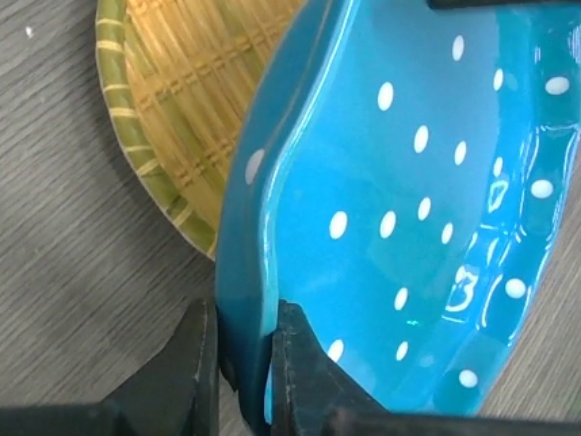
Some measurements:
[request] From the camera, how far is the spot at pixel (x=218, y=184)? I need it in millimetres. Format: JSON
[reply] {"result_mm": 203}
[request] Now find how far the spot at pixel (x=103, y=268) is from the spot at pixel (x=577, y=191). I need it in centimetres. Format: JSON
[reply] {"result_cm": 25.7}
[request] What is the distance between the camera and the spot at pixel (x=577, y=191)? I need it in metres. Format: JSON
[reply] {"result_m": 0.326}
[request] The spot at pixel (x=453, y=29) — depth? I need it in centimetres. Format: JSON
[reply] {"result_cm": 19.0}
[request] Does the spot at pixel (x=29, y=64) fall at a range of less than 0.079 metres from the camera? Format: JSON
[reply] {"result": false}
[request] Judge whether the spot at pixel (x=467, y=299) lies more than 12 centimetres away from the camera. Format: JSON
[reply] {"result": true}
